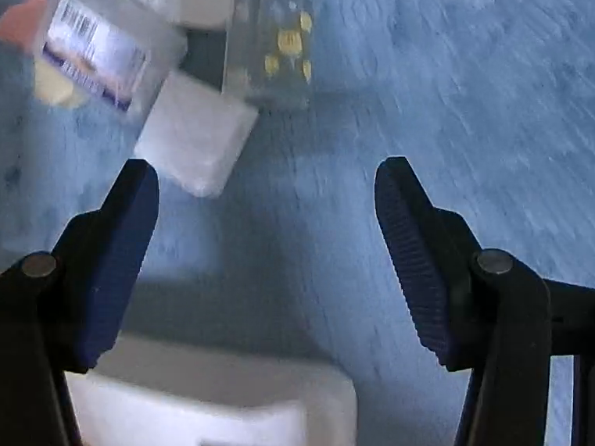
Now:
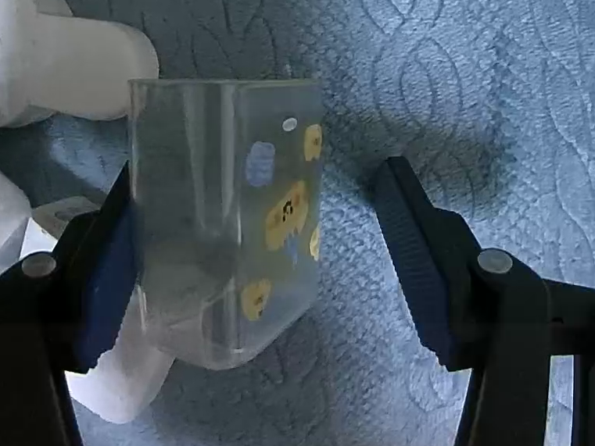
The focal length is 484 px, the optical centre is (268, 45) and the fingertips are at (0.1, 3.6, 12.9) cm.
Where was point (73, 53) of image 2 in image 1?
out of view
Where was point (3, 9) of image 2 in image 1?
out of view
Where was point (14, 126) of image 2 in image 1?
[173, 31]
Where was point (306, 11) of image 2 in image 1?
out of view
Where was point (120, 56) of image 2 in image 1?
out of view
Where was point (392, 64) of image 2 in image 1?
[349, 0]
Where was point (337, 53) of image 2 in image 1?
out of view
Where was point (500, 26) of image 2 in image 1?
out of view
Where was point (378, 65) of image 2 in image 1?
[343, 1]
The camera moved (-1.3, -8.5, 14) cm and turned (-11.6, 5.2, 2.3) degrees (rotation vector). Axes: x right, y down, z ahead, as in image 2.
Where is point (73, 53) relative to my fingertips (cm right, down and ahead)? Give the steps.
Same point in image 1: out of view, so can't triangulate
Depth ~ 12.9 cm
Right of the camera ~ -5.5 cm
Down from the camera ~ 0.2 cm
From the fingertips = (right, down, depth) - fingertips = (-5.5, 0.2, 12.9) - (0.1, 3.6, 12.9) = (-5.6, -3.4, 0.0) cm
Between the fingers? no
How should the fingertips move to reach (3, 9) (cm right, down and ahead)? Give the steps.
Same point in image 1: out of view, so can't triangulate
Depth ~ 13.6 cm
Right of the camera ~ -8.4 cm
Down from the camera ~ -1.1 cm
From the fingertips = (right, down, depth) - fingertips = (-8.4, -1.1, 13.6) - (0.1, 3.6, 12.9) = (-8.5, -4.7, 0.7) cm
Between the fingers? no
